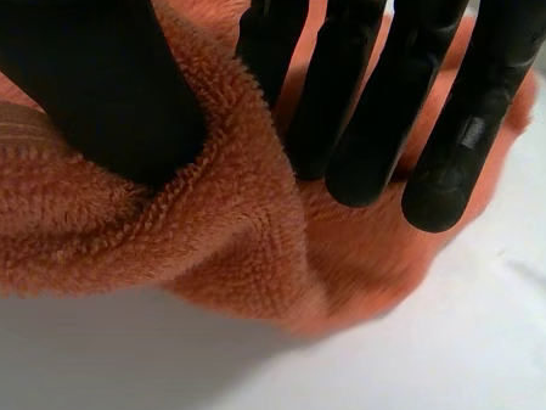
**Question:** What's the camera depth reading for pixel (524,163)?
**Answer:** 352mm

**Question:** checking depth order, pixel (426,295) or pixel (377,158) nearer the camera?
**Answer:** pixel (377,158)

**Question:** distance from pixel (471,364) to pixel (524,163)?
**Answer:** 230mm

